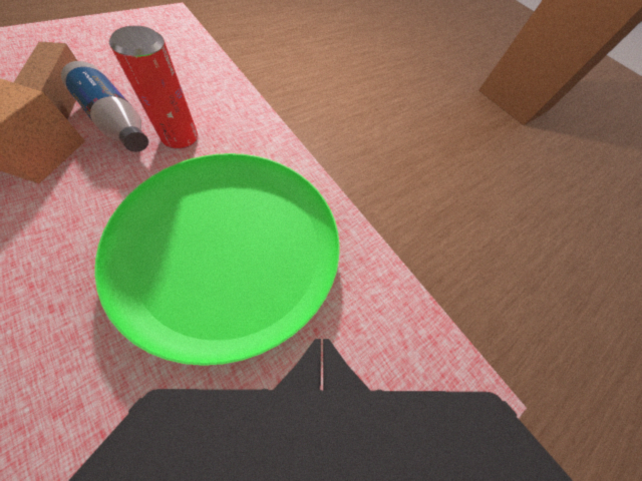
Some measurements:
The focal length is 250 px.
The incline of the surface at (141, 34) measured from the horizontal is 0 deg.
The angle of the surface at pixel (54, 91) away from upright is 0 deg.
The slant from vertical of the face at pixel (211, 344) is 67 deg.
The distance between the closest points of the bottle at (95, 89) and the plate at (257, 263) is 6 cm.
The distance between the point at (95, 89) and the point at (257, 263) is 32 cm.
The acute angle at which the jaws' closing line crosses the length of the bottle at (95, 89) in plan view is 47 deg.
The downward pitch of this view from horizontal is 62 deg.
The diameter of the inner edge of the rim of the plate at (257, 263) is 26 cm.
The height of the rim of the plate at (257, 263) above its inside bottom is 2 cm.
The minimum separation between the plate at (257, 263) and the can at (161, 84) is 5 cm.
